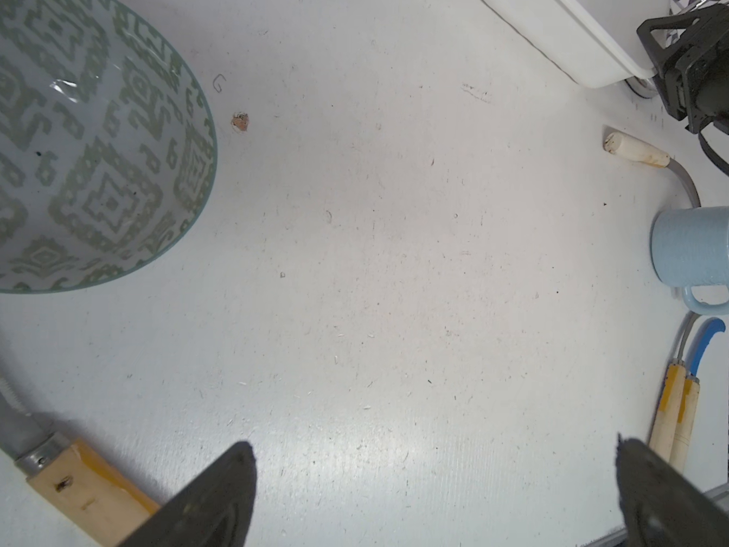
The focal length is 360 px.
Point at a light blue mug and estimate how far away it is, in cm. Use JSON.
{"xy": [701, 244], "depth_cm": 44.5}
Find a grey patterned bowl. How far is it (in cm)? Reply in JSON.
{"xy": [23, 120], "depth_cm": 16.7}
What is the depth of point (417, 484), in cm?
28.8
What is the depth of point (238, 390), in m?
0.224
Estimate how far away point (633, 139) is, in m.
0.447
